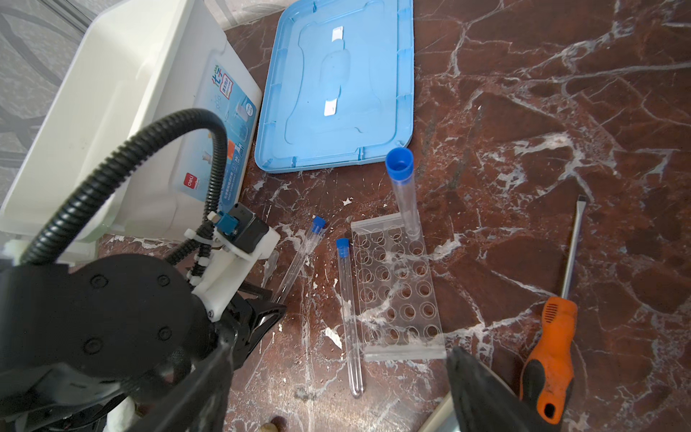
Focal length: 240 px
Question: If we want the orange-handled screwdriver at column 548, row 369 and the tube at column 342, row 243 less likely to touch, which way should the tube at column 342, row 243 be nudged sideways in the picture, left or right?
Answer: left

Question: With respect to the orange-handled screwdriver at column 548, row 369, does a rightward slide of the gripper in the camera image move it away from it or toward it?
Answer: toward it

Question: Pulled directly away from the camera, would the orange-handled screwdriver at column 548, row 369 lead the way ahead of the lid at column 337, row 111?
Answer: no

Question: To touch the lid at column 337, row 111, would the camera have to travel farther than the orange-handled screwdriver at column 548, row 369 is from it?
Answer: yes

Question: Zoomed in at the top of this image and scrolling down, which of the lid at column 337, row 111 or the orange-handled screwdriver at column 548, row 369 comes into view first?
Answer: the lid

